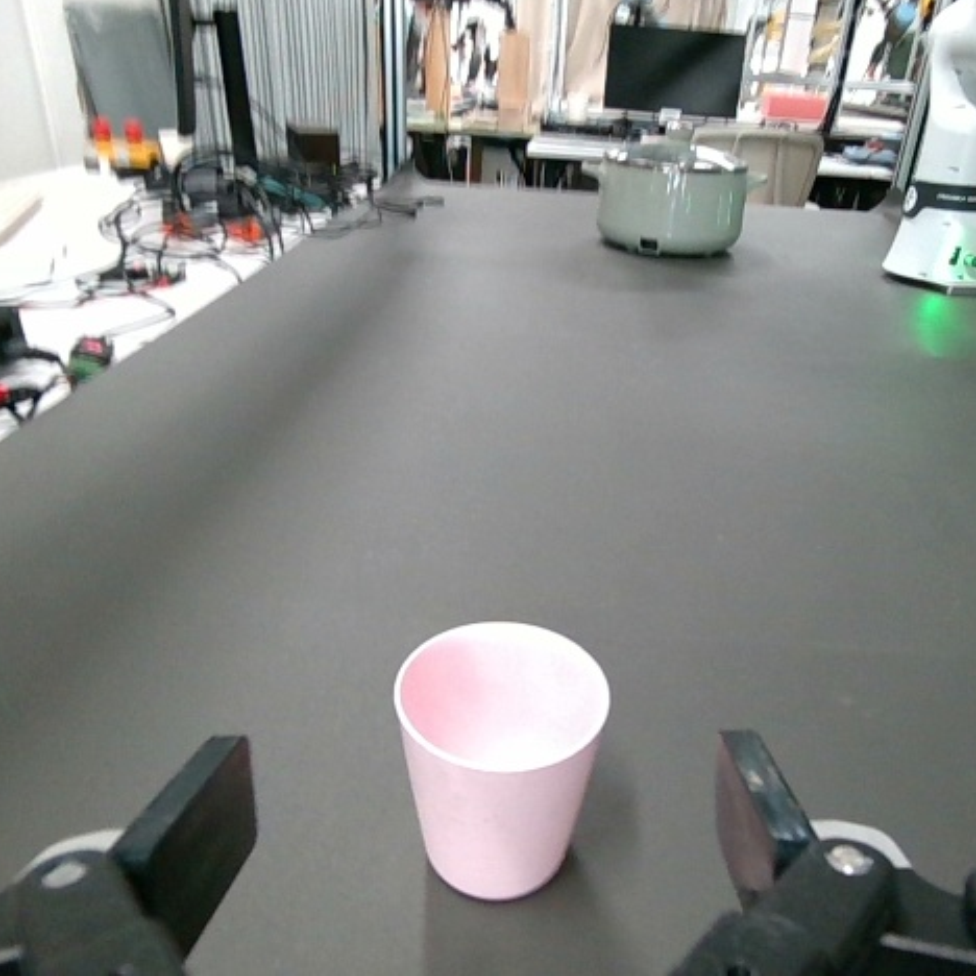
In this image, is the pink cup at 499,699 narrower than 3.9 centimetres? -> Nope
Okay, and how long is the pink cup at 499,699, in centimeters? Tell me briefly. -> It's about 10.1 centimetres long.
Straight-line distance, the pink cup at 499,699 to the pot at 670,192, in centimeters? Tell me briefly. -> Roughly 109.4 centimetres.
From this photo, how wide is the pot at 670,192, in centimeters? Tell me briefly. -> I'd put it at 25.5 centimetres.
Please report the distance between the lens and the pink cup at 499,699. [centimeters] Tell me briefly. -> The depth is 32.4 centimetres.
